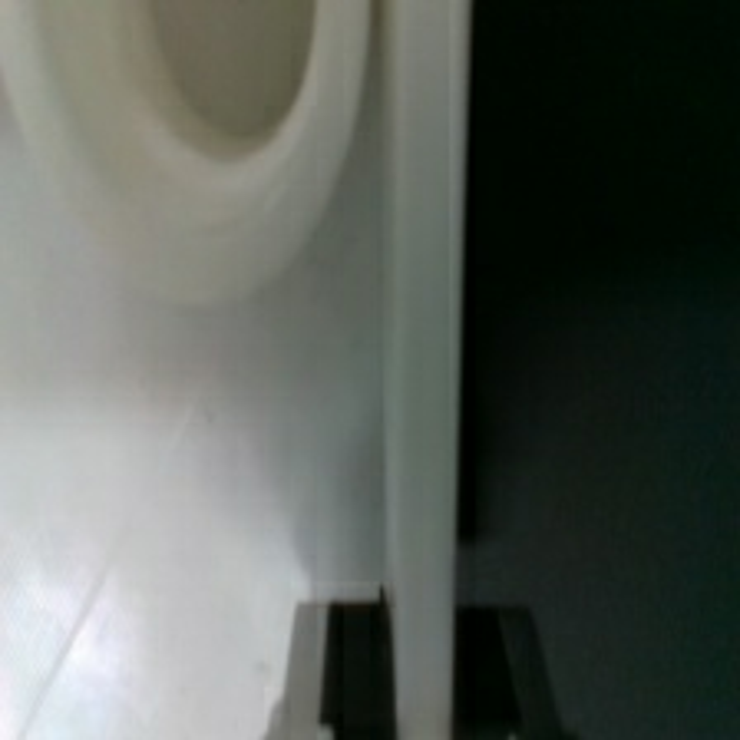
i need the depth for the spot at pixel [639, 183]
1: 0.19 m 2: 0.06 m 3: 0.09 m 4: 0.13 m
3
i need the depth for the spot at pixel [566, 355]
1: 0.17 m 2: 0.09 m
2
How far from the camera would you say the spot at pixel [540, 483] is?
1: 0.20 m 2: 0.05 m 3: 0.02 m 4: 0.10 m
4
